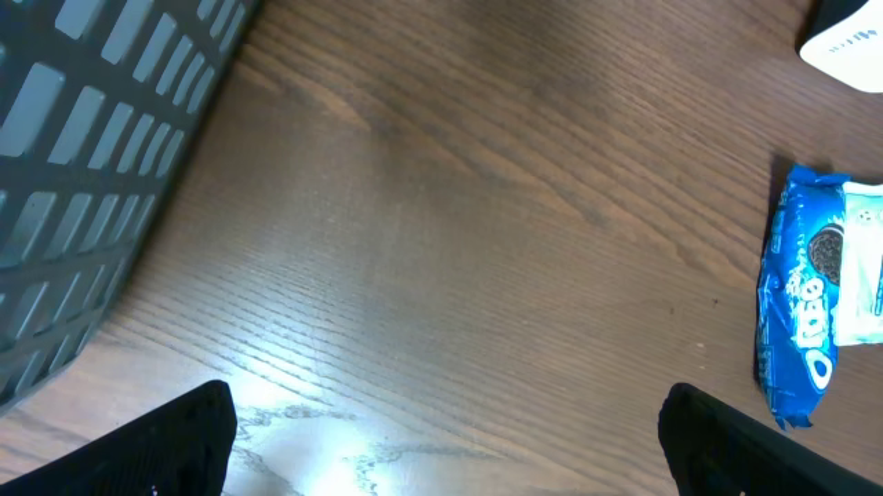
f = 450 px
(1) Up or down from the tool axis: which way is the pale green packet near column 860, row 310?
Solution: Down
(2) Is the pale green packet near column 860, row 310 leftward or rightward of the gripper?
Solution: Right
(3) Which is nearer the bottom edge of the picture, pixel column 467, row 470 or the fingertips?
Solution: Pixel column 467, row 470
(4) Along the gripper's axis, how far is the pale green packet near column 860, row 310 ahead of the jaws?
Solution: ~21.8 centimetres
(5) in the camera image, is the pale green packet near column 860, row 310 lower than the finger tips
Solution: No
